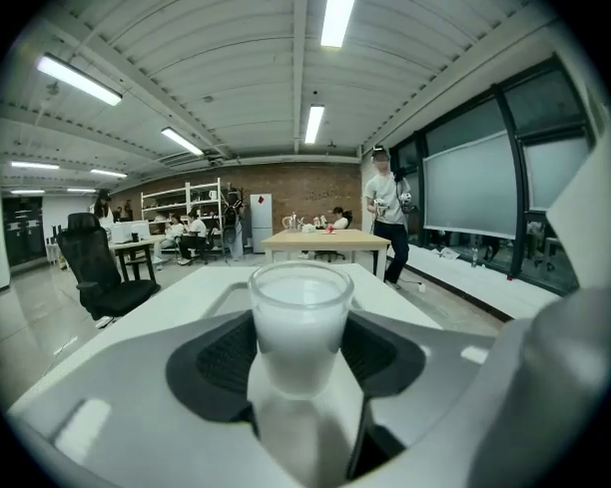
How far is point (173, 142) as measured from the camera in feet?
7.105

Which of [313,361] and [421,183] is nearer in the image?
[313,361]

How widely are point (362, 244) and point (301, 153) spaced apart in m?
3.449

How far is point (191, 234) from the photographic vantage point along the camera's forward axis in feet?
8.233

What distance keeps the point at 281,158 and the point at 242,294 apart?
3.753m

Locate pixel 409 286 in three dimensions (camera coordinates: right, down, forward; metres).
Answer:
(1.390, 0.578, 1.753)

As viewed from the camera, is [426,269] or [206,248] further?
[206,248]

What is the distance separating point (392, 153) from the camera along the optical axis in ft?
9.072

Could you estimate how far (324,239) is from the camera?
116.8cm

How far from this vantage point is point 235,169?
3.512 meters

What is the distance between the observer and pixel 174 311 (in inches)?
8.80

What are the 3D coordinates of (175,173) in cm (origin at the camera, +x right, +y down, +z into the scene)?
(-376.2, -204.2, 324.9)

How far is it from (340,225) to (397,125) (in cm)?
211.3

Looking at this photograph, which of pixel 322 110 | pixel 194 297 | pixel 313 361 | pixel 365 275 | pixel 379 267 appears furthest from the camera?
pixel 322 110

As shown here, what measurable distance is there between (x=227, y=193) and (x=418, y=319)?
13.846 ft

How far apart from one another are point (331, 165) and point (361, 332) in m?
4.278

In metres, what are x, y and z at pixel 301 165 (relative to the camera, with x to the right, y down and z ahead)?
(-0.110, -2.069, 3.653)

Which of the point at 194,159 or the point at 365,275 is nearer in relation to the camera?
the point at 365,275

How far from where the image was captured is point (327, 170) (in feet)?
12.222

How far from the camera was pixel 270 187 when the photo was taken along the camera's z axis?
3.695m

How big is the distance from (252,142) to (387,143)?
2990mm

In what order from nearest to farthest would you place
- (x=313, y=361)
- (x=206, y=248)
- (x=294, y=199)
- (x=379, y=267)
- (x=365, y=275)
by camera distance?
(x=313, y=361), (x=365, y=275), (x=379, y=267), (x=206, y=248), (x=294, y=199)

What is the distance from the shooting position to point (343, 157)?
3336 mm
